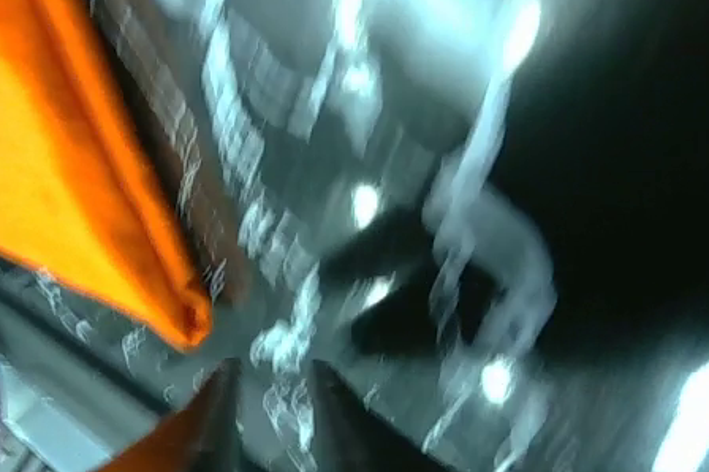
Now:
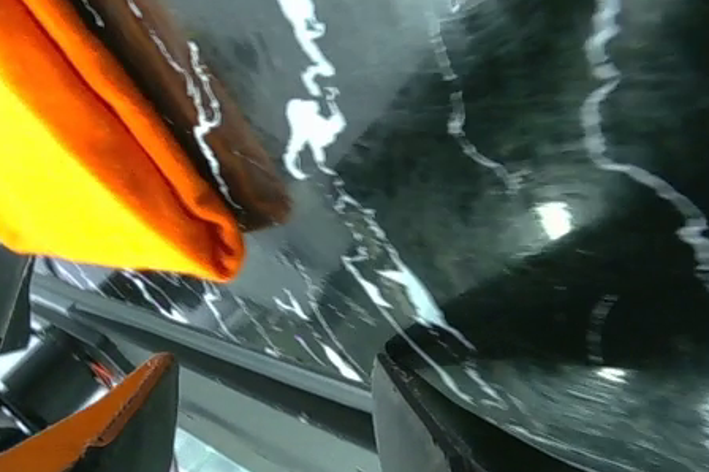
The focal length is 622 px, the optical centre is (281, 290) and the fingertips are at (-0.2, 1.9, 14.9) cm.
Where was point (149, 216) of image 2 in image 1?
[145, 292]
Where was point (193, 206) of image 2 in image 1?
[179, 291]
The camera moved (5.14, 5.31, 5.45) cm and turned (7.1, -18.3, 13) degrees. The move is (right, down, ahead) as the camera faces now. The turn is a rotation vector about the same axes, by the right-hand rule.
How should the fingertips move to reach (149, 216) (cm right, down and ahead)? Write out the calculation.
Match in image 1: (145, 292)
Lens distortion: small
With the camera's turn undone = (145, 292) rotated by (-7.1, 18.3, -13) degrees = (357, 377)
Disparity in x = 357 - 149 = 208 px
Pixels from centre = 357 - 281 = 76 px
Depth = (focal length * move right - pixels from centre * move ahead) / disparity = (622 * 5.14 - 76 * 5.45) / 208 = (3197.08 - 414.2) / 208 = 2782.88 / 208 = 13.4 cm
Right of the camera = (x - centre x) * depth / focal length = (149 - 281) * 13.4 / 622 = -2.8 cm
Down from the camera = (y - centre y) * depth / focal length = (216 - 290) * 13.4 / 622 = -1.6 cm
Offset = (right, down, depth) - fingertips = (-2.8, -1.6, 13.4) - (-0.2, 1.9, 14.9) = (-2.6, -3.5, -1.5) cm
Would the fingertips close on that exact spot? no
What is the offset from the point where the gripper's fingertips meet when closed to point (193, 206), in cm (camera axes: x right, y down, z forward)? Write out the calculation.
Match in image 1: (179, 291)
Lens distortion: small
With the camera's turn undone = (179, 291) rotated by (-7.1, 18.3, -13) degrees = (390, 369)
Disparity in x = 390 - 193 = 197 px
Pixels from centre = 390 - 281 = 109 px
Depth = (focal length * move right - pixels from centre * move ahead) / disparity = (622 * 5.14 - 109 * 5.45) / 197 = (3197.08 - 594.05) / 197 = 2603.03 / 197 = 13.2 cm
Right of the camera = (x - centre x) * depth / focal length = (193 - 281) * 13.2 / 622 = -1.9 cm
Down from the camera = (y - centre y) * depth / focal length = (206 - 290) * 13.2 / 622 = -1.8 cm
Offset = (right, down, depth) - fingertips = (-1.9, -1.8, 13.2) - (-0.2, 1.9, 14.9) = (-1.7, -3.7, -1.7) cm
Would the fingertips close on that exact spot? no
